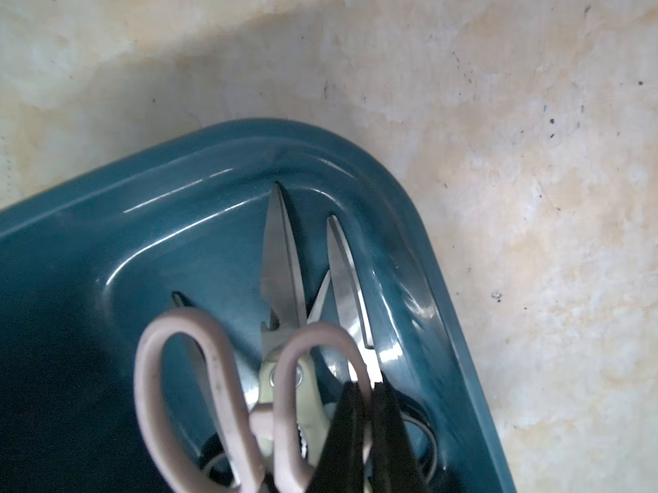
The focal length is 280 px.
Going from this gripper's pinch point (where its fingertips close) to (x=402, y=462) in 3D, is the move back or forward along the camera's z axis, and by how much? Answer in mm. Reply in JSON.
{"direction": "back", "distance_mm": 34}

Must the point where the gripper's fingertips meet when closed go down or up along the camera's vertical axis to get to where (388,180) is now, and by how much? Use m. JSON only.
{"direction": "up", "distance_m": 0.068}

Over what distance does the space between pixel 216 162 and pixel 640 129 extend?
23.4cm

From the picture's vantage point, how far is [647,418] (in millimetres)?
186

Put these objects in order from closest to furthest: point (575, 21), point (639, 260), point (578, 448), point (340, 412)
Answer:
point (340, 412) → point (575, 21) → point (639, 260) → point (578, 448)

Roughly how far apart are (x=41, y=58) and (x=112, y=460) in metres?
0.17

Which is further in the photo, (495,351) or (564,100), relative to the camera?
(495,351)

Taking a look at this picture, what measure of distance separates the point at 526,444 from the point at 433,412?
8.5 cm

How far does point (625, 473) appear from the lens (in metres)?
0.20

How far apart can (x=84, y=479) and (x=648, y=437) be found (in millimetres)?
358

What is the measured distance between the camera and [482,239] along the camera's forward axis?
154mm

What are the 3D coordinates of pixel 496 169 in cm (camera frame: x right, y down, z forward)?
(9.6, -4.1, 14.6)

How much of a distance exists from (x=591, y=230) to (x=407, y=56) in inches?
5.95

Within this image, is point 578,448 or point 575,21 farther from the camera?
point 578,448

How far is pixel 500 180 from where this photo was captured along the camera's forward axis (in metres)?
0.15

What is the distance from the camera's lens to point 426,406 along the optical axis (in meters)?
0.17

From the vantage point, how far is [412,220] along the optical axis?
85mm

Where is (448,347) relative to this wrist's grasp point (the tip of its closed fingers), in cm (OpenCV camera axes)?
(3.1, -1.4, 0.2)

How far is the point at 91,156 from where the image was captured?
141 mm

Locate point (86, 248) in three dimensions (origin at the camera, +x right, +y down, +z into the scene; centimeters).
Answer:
(-9.3, 0.1, 12.1)

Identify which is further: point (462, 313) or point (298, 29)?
point (462, 313)

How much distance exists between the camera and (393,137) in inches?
5.57

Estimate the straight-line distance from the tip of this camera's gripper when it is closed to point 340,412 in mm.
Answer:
20

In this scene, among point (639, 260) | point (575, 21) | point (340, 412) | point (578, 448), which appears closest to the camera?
point (340, 412)

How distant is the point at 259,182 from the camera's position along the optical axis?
0.456 feet

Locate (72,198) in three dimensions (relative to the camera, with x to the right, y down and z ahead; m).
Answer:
(-0.065, -0.012, 0.080)
